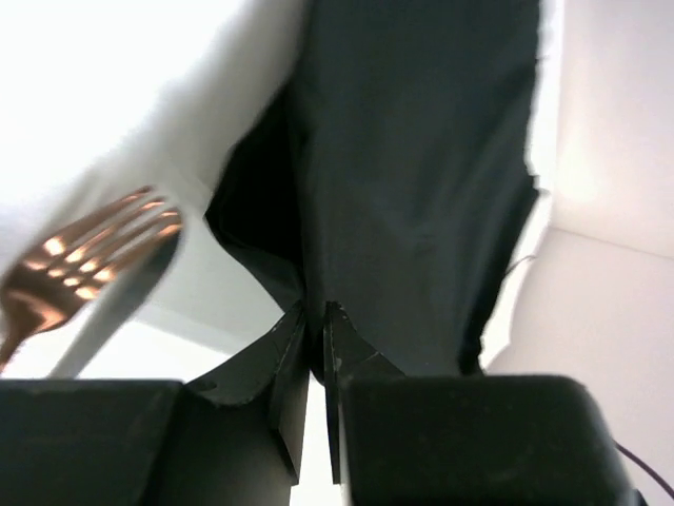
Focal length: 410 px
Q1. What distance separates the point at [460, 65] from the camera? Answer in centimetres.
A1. Somewhere near 33.8 centimetres.

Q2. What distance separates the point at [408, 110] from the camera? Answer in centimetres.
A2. Somewhere near 29.0 centimetres.

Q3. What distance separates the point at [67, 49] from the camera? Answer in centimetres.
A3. Somewhere near 12.3 centimetres.

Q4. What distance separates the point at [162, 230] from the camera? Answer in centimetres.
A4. Somewhere near 16.0 centimetres.

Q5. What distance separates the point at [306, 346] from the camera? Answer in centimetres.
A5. Somewhere near 12.6 centimetres.

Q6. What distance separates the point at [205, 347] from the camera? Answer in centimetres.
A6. Somewhere near 20.7 centimetres.

